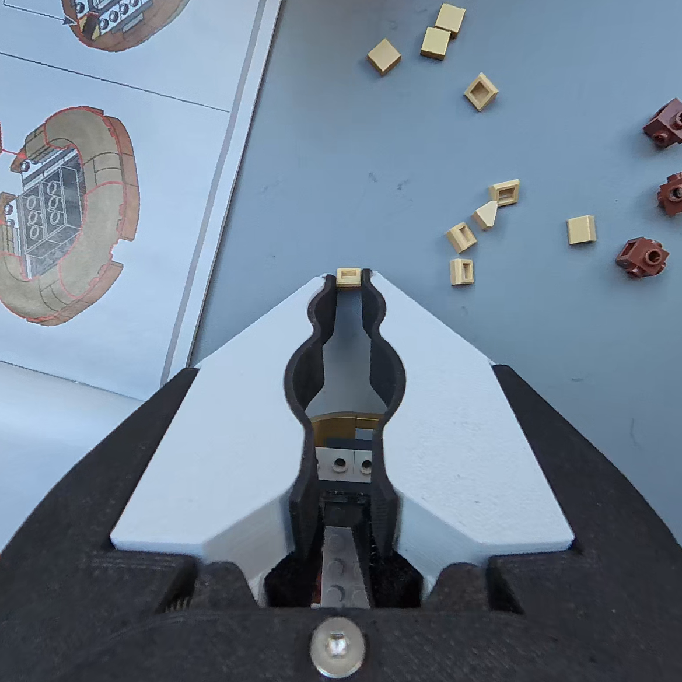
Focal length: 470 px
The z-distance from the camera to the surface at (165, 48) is 15.3 centimetres.
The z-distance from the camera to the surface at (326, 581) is 14.5 centimetres.
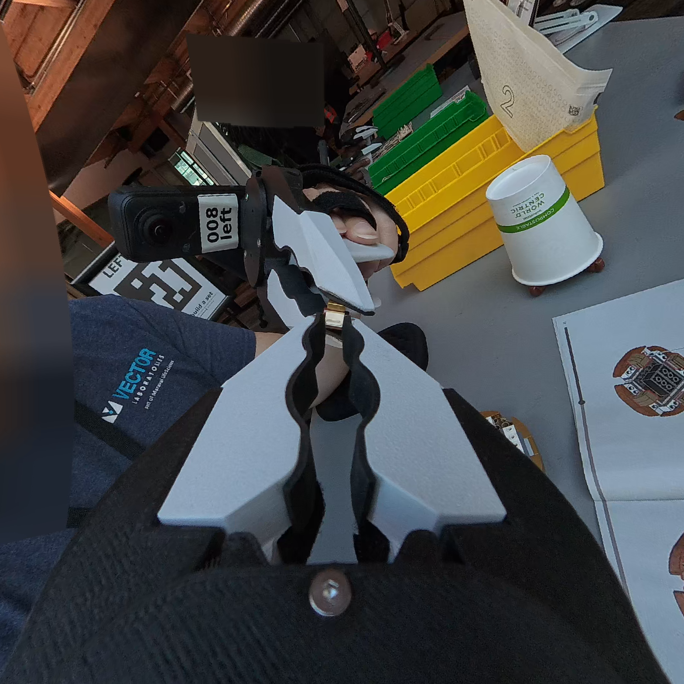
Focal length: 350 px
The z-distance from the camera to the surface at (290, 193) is 18.4 centimetres.
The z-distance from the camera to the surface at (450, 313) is 48.8 centimetres.
